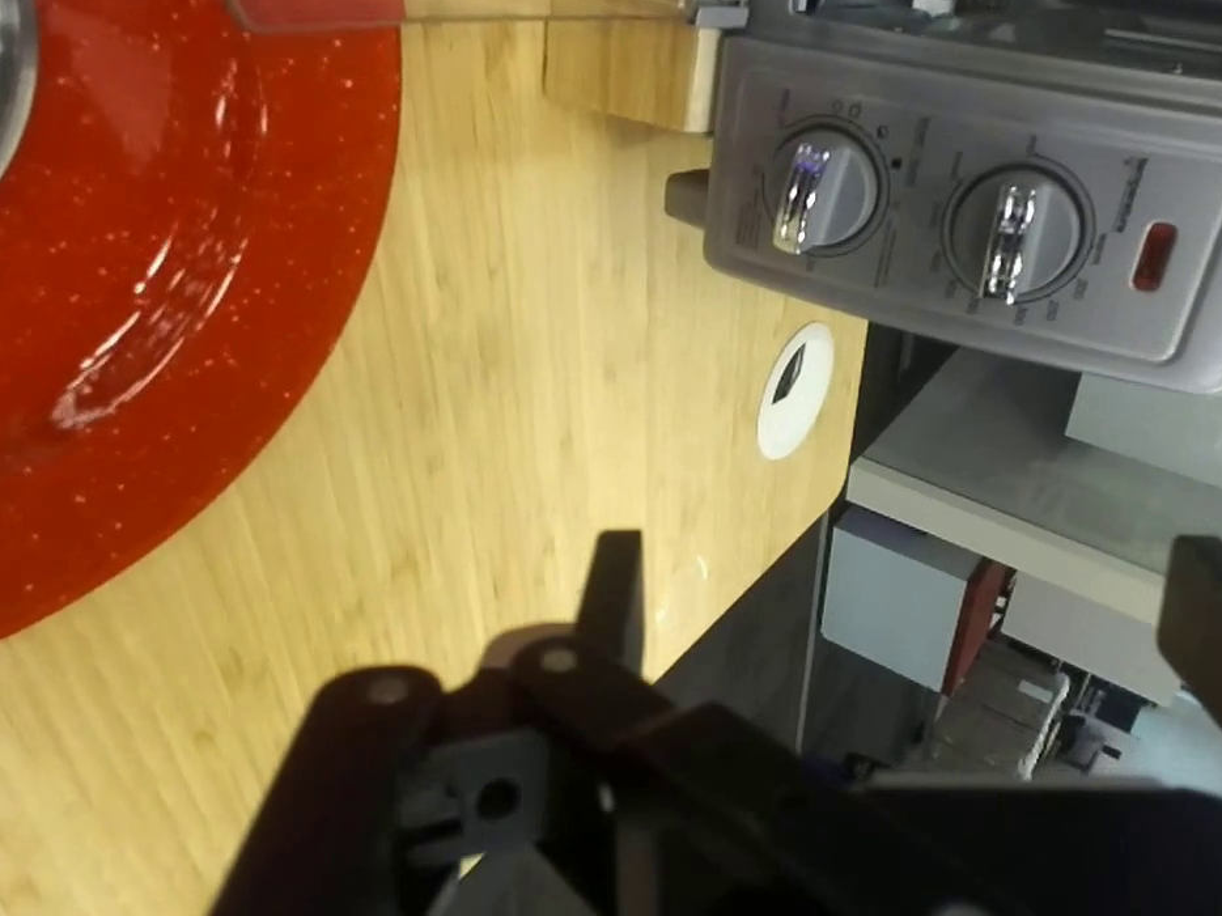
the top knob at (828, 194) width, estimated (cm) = 3.0
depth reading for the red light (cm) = 26.7
